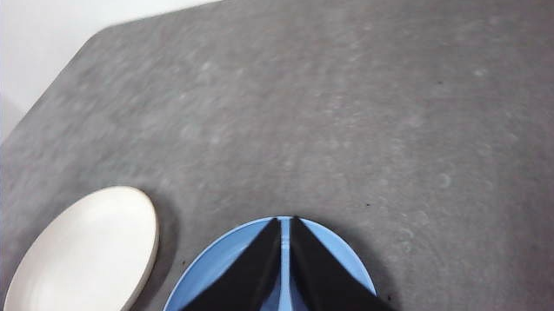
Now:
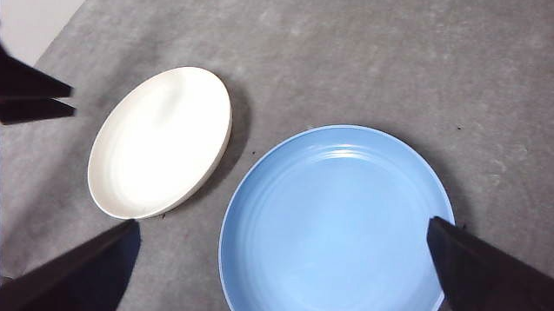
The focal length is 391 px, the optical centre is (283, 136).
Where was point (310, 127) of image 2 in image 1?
[236, 226]
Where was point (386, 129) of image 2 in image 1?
[306, 215]
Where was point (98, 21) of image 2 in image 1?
[19, 157]
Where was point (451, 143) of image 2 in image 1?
[364, 219]
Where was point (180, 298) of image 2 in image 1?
out of view
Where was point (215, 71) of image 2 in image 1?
[140, 187]
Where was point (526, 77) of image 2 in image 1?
[413, 152]
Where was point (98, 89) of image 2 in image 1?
[17, 226]
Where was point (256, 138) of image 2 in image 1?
[185, 247]
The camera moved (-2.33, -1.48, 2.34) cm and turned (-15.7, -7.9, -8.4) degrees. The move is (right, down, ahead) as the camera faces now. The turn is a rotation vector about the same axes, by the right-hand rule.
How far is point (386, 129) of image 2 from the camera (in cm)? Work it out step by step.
In image 1: (306, 215)
Lens distortion: small
Without the rotation = (306, 215) rotated by (15.7, 7.9, 8.4) degrees = (356, 114)
Shift in x = 356 - 386 = -30 px
Pixels from centre = 356 - 283 = 73 px
Depth = (focal length * move right - pixels from centre * move ahead) / shift = (391 * (-2.33) - 73 * 2.34) / (-30) = (-911.03 - 170.82) / (-30) = -1081.85 / (-30) = 36.1 cm
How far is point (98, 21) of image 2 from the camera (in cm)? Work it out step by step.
In image 1: (19, 157)
Lens distortion: small
Without the rotation = (19, 157) rotated by (15.7, 7.9, 8.4) degrees = (91, 17)
Shift in x = 91 - 98 = -7 px, too small to triangulate
Depth ≈ 70.3 cm
